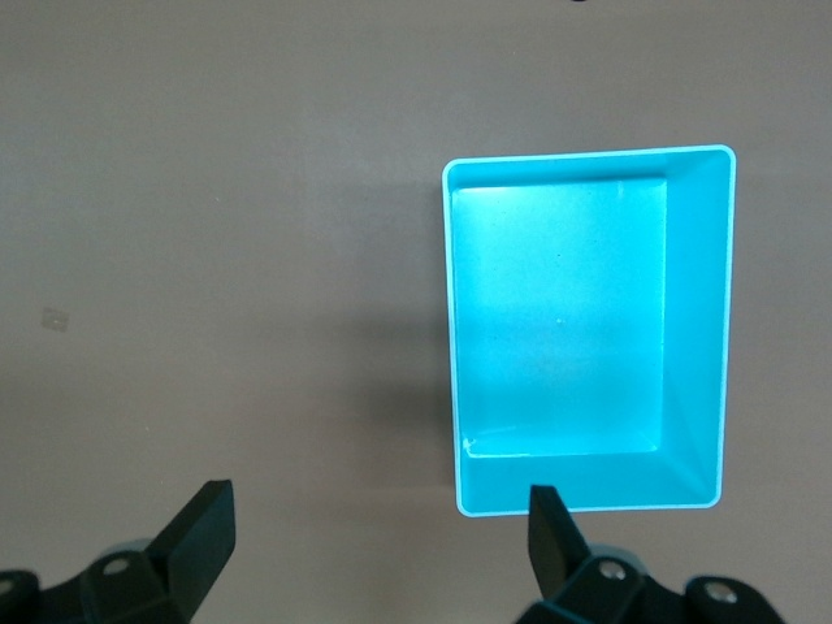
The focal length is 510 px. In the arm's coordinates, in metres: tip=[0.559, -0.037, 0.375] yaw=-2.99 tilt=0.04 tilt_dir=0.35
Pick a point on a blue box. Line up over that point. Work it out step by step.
Blue box: at (588, 260)
Going straight down, the gripper lands at: (418, 326)
Gap right in the picture ≈ 0.176 m
Gap up in the picture ≈ 0.069 m
Picture right, in the arm's axes = (cos(yaw), sin(yaw)) = (cos(-2.99), sin(-2.99)) = (-0.989, -0.151)
Picture up, in the arm's axes = (-sin(yaw), cos(yaw)) = (0.151, -0.989)
Move = gap right * picture right + gap up * picture up = 0.176 * (-0.989, -0.151) + 0.069 * (0.151, -0.989) = (-0.164, -0.095) m
Goal = tip + move = (0.559, -0.037) + (-0.164, -0.095) = (0.395, -0.132) m
Length of the move = sqrt((-0.164)^2 + (-0.095)^2) = 0.190 m
Lined up to begin with (within 0.02 m)? 0.190 >= 0.02, so no
